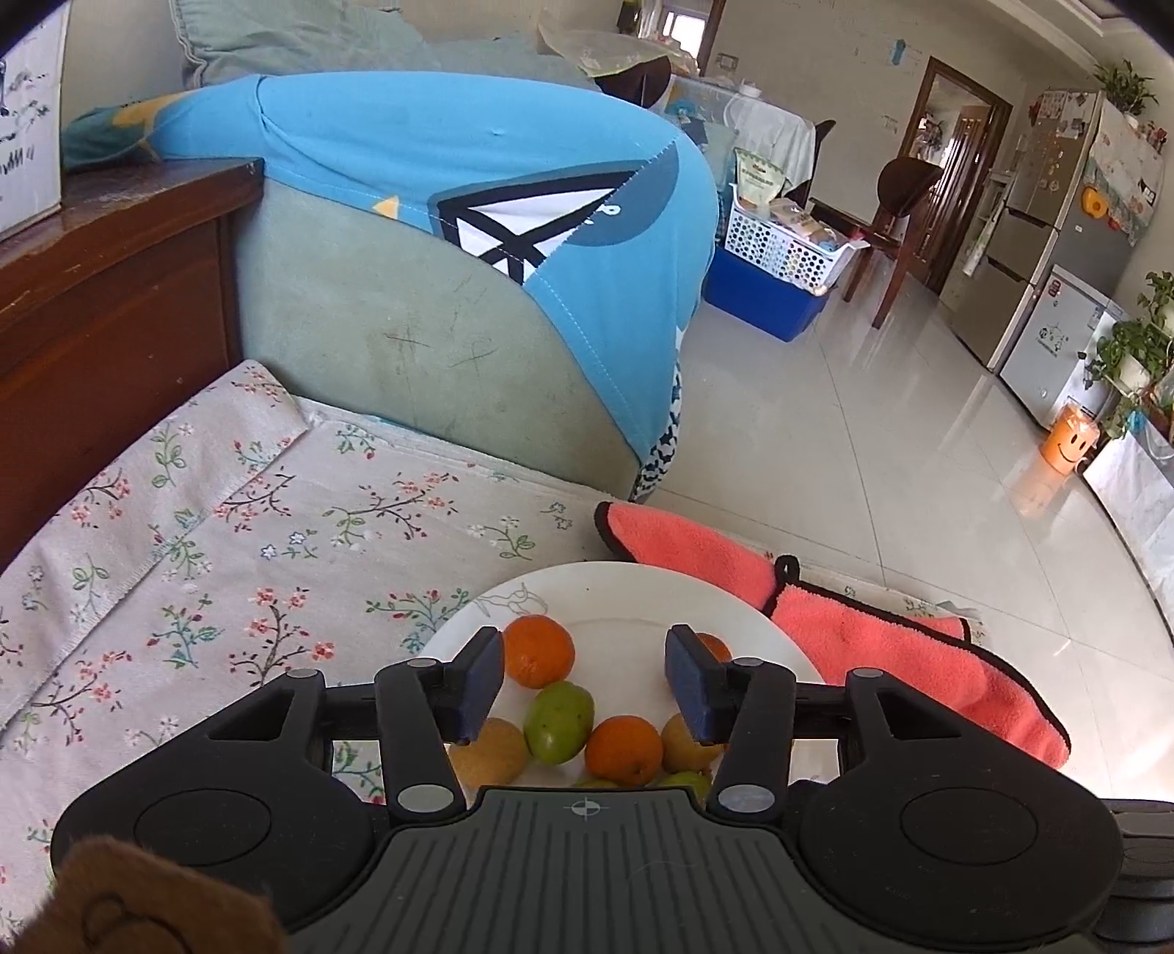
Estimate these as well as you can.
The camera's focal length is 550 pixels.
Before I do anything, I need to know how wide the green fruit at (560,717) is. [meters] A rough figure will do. approximately 0.03 meters
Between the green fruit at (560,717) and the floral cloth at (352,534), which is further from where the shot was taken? the floral cloth
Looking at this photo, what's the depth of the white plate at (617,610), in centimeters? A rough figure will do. approximately 27 centimeters
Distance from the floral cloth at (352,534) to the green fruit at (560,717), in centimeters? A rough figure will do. approximately 16 centimeters
